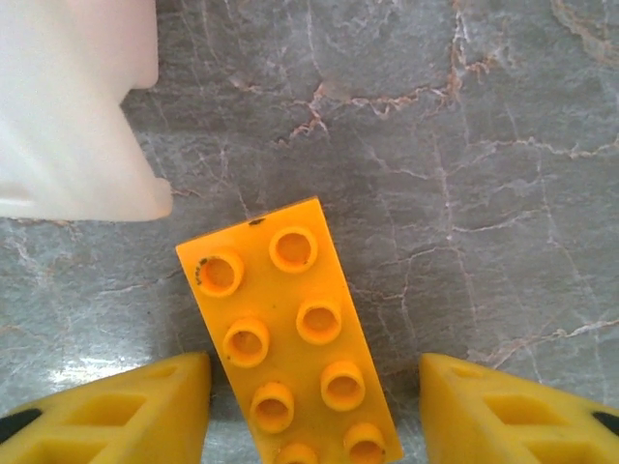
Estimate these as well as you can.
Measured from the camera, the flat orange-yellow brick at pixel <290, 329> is 3.1 inches away.
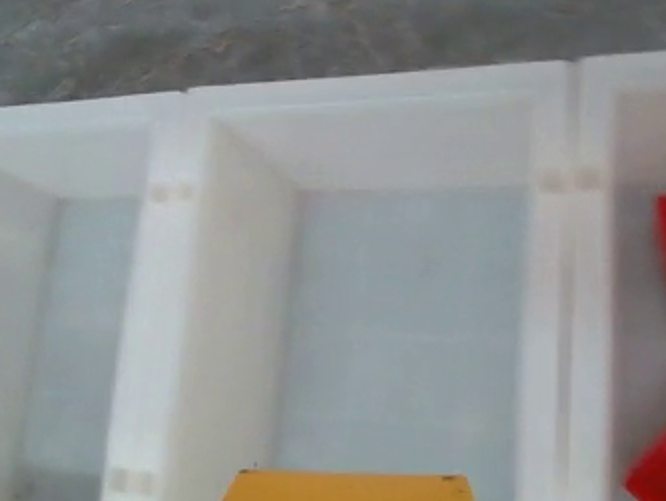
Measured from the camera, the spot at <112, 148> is 11.3 inches away.
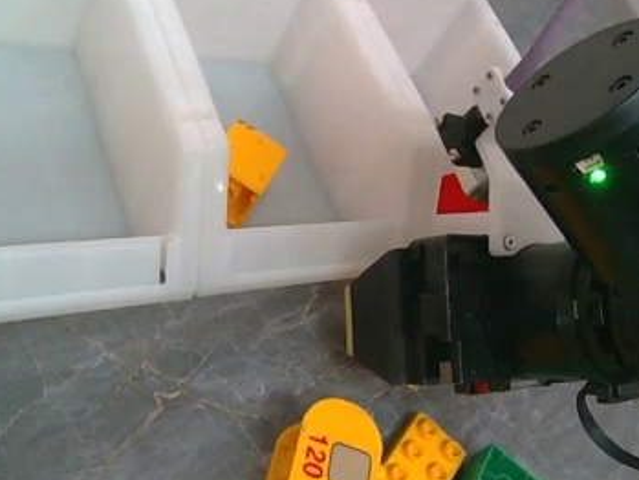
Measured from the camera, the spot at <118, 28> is 13.3 inches away.
